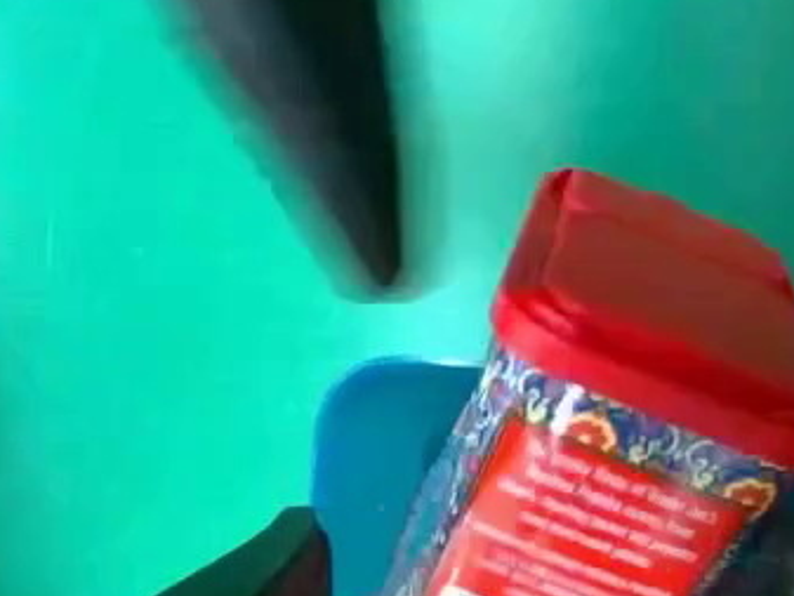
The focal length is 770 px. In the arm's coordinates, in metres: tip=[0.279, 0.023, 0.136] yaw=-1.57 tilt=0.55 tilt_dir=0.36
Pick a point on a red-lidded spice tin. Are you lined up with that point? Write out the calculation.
Red-lidded spice tin: pixel (611, 477)
Going straight down, the gripper lands at: (537, 547)
Offset right in the image: about 0.012 m
Offset up in the image: about 0.009 m
Image right, in the arm's axes = (cos(yaw), sin(yaw)) = (cos(-1.57), sin(-1.57)) = (0.001, -1.000)
Image up, in the arm's axes = (-sin(yaw), cos(yaw)) = (1.000, 0.001)
Move = offset right * image right + offset up * image up = 0.012 * (0.001, -1.000) + 0.009 * (1.000, 0.001) = (0.009, -0.012) m
Target = tip + move = (0.279, 0.023) + (0.009, -0.012) = (0.288, 0.011) m
Distance to move = sqrt(0.009^2 + (-0.012)^2) = 0.015 m
Lined up (within 0.02 m)? 0.015 < 0.02, so yes
